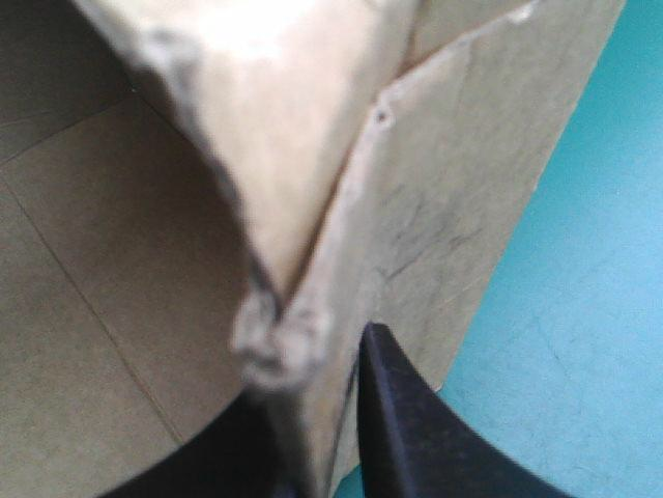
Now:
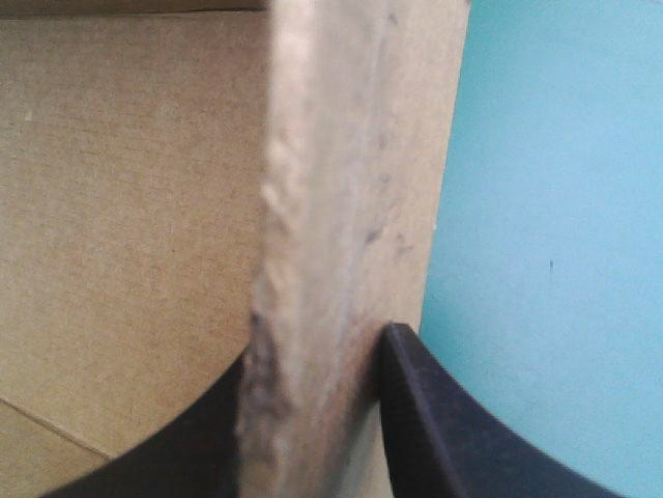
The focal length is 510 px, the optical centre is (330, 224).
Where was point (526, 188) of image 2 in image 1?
out of view
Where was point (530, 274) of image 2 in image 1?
out of view
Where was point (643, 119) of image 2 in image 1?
out of view
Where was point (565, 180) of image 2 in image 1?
out of view
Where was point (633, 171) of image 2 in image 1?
out of view
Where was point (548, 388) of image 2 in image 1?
out of view
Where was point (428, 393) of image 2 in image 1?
on the gripper
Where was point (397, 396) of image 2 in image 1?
on the gripper
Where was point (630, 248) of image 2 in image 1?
out of view
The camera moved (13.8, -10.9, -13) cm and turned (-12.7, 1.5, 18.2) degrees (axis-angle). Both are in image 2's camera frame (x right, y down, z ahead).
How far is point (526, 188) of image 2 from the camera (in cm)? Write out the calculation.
Same point in image 1: out of view, so can't triangulate
Estimated depth ~ 35.6 cm
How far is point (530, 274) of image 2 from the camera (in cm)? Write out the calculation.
Same point in image 1: out of view, so can't triangulate
Estimated depth ~ 34.1 cm
